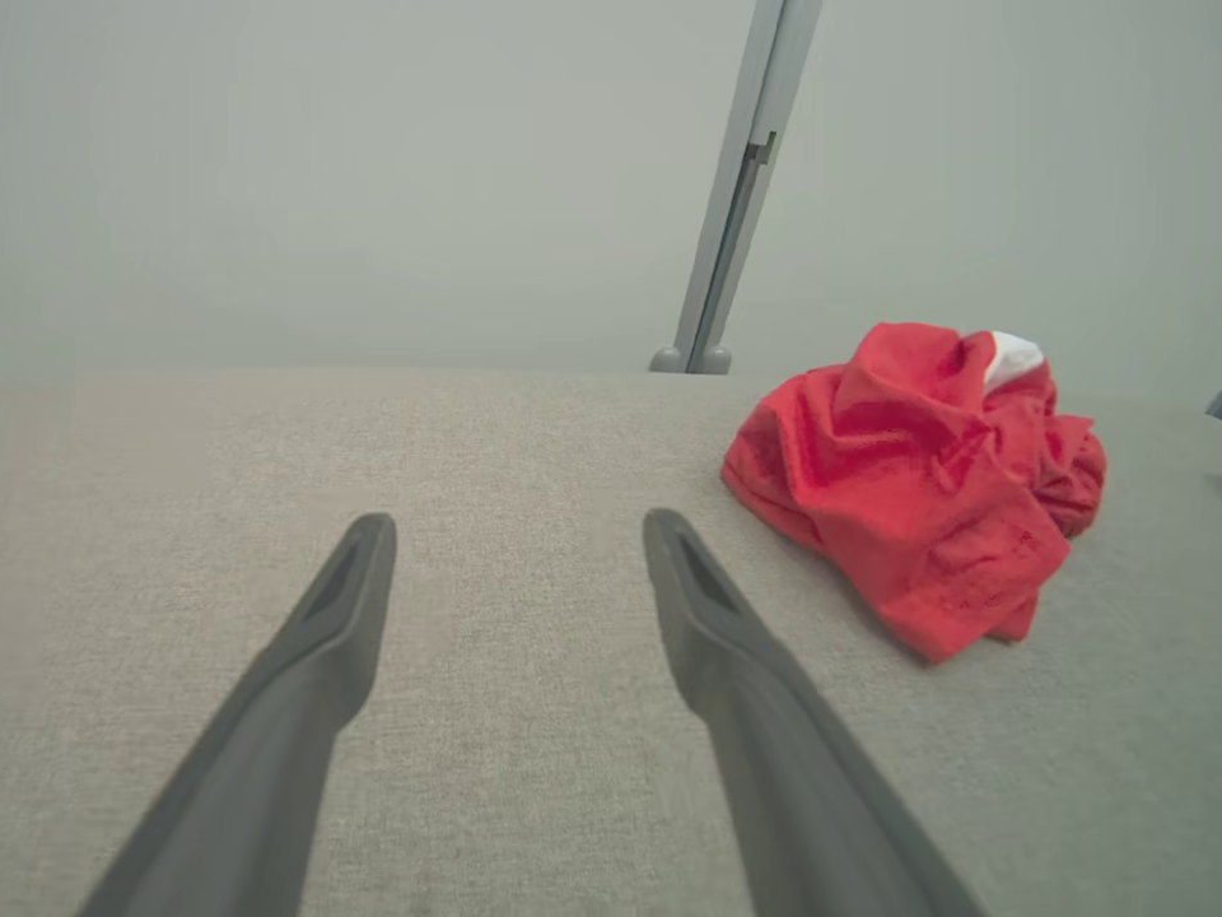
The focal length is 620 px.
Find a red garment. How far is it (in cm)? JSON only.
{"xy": [919, 469], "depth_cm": 25.6}
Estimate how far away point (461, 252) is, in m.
0.72
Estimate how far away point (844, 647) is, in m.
0.25
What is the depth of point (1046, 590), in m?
0.29
